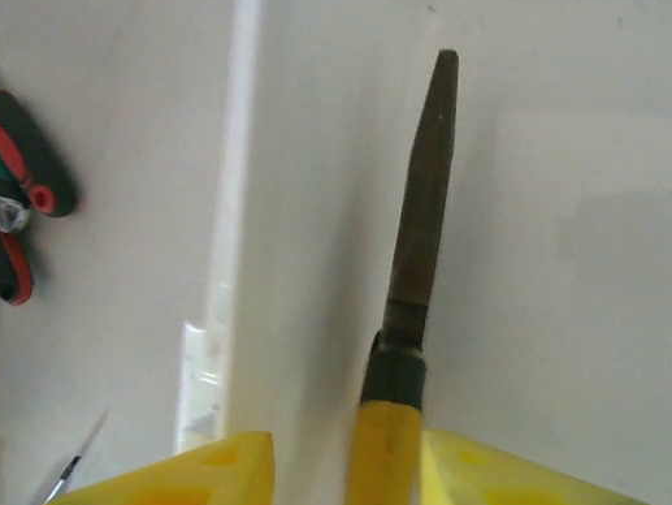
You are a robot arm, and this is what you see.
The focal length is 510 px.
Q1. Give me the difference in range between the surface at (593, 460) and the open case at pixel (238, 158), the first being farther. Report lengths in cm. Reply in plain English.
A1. 3.7 centimetres farther.

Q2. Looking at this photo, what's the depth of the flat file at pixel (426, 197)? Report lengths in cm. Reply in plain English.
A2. I'd say 11.1 centimetres.

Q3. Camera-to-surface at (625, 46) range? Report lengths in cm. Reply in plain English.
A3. It's 12.2 centimetres away.

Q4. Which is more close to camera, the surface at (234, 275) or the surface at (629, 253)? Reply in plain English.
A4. the surface at (234, 275)

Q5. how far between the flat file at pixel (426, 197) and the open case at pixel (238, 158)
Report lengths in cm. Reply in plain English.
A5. Estimated: 4.3 centimetres.

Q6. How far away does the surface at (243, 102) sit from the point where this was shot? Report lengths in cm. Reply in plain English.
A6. It's about 8.8 centimetres away.

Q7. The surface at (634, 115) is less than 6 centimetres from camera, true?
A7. no

